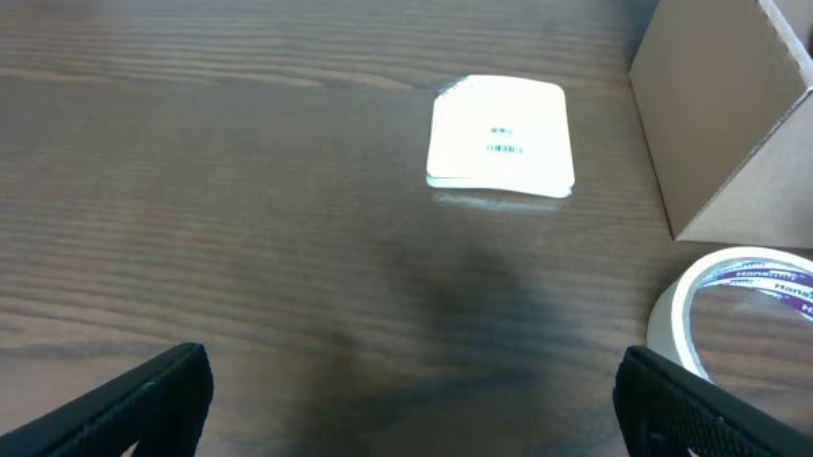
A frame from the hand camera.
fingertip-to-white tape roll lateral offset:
Right by 15.8 cm.
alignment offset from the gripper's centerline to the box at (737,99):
Right by 13.4 cm, up by 3.7 cm.
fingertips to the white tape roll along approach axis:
9.1 cm.
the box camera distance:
17.6 cm.
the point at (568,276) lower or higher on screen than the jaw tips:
Higher.
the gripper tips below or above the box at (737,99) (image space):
Below.
